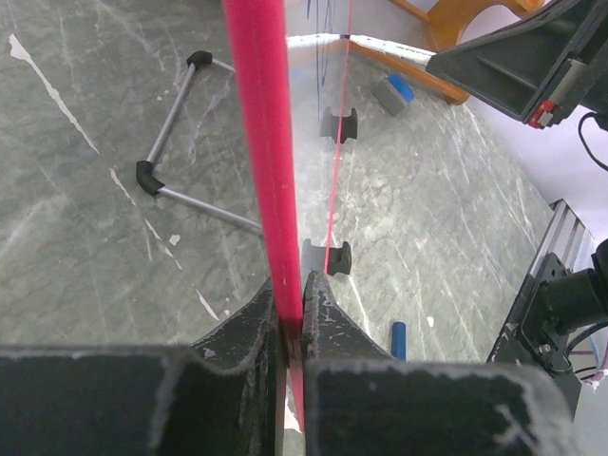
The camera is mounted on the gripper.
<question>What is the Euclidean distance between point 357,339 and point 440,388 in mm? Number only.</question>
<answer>55</answer>
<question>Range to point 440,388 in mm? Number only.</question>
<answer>33</answer>
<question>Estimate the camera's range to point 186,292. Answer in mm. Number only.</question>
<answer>264</answer>
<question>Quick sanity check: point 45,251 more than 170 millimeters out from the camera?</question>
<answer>yes</answer>
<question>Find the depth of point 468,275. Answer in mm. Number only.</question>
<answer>446</answer>
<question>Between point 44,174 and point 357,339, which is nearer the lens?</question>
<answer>point 357,339</answer>
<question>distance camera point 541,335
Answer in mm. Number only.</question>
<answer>456</answer>
